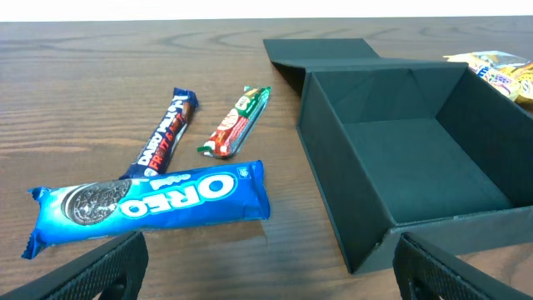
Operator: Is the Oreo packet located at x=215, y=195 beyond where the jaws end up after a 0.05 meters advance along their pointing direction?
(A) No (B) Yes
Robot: (B) Yes
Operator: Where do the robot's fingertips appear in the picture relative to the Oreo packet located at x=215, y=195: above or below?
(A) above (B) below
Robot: (B) below
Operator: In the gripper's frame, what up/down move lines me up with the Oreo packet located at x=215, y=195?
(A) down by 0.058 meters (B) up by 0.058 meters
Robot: (A) down by 0.058 meters
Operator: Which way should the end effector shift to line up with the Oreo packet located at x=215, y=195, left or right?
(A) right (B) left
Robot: (B) left
